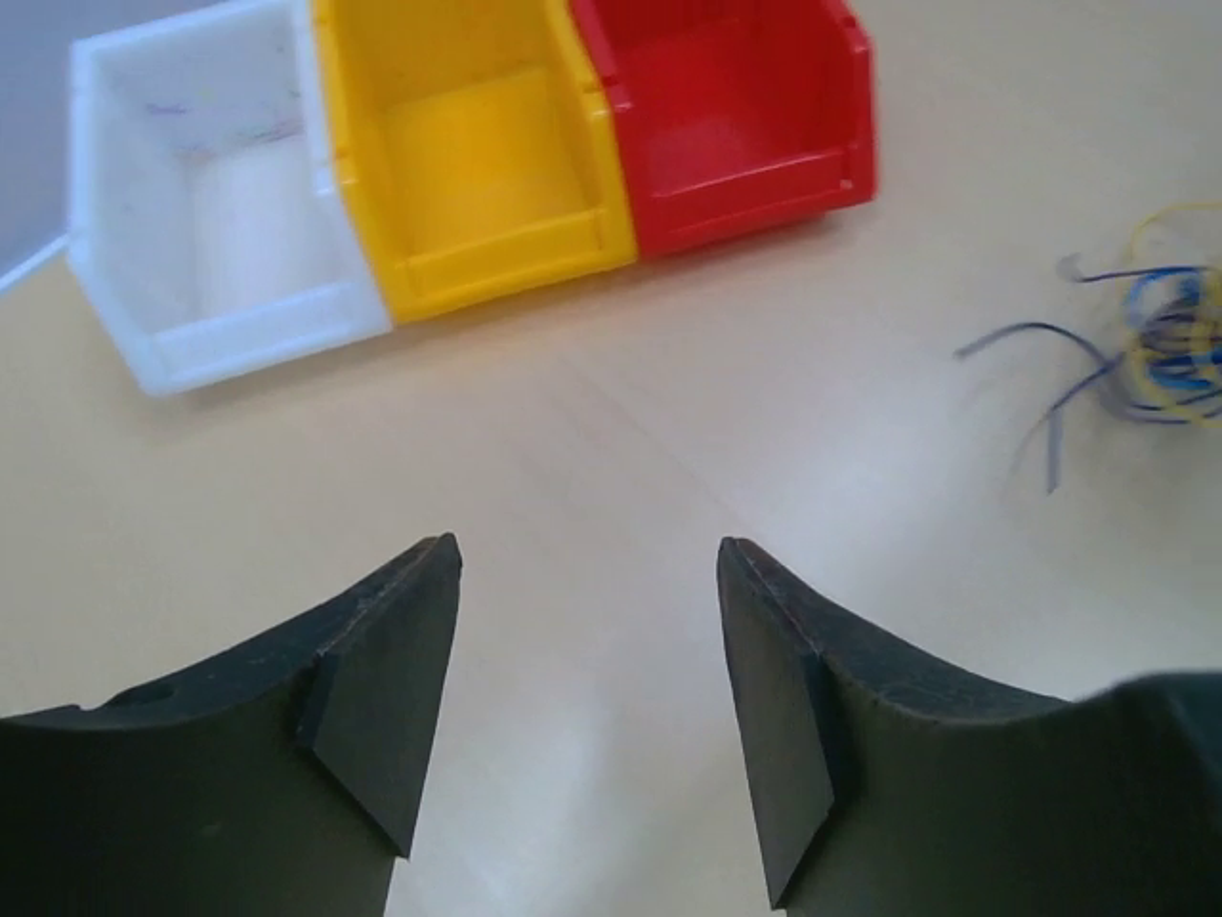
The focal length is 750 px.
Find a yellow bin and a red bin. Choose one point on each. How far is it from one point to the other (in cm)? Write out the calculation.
Yellow bin: at (472, 128), depth ≈ 42.4 cm
Red bin: at (739, 100), depth ≈ 41.5 cm
Gap in the image plane ≈ 15.2 cm
Depth gap = 42.4 - 41.5 = 0.9 cm
Distance = √(gap in the image plane² + depth gap²) = √(15.2² + 0.9²) = 15.2 cm
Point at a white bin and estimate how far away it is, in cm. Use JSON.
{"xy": [218, 268], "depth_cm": 40.8}
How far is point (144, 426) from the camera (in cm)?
37.5
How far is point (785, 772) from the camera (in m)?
0.092
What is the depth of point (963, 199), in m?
0.385
